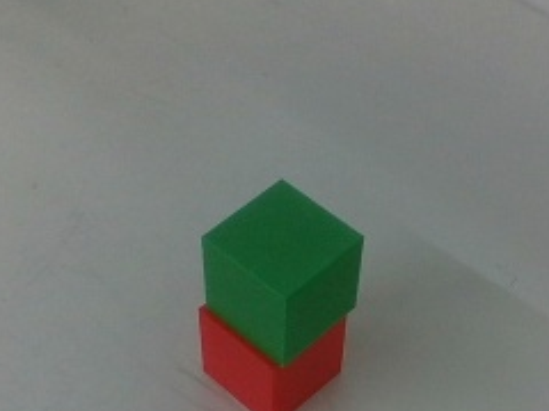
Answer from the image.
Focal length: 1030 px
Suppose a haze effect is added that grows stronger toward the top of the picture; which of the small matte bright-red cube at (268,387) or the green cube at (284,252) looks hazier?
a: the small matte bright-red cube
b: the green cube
b: the green cube
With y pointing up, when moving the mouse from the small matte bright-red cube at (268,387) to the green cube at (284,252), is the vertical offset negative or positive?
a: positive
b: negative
a: positive
